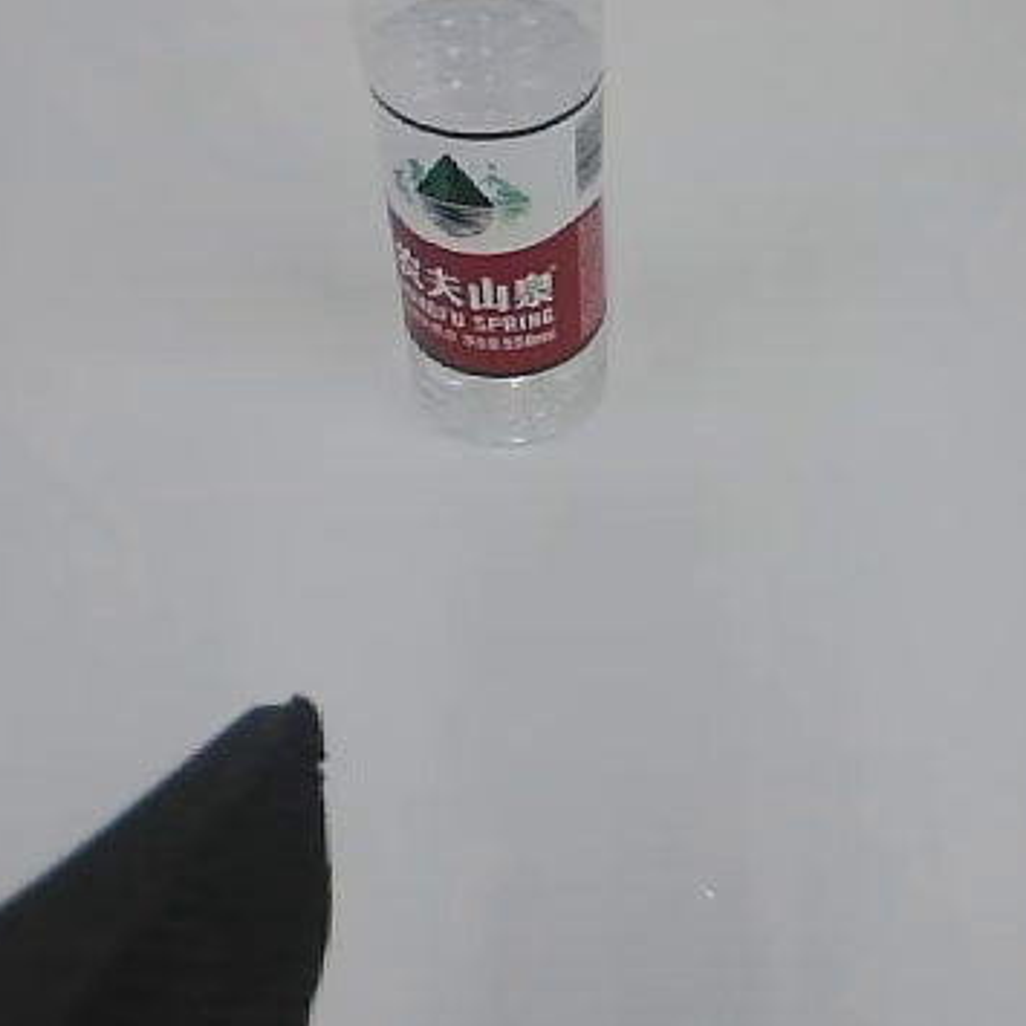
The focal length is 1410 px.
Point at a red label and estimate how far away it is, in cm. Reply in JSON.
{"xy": [498, 316], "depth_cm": 40.4}
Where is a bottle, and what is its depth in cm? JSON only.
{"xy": [478, 7], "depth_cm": 33.9}
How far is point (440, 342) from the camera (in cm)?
41.8
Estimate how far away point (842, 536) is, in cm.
42.5
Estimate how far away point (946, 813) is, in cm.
36.8
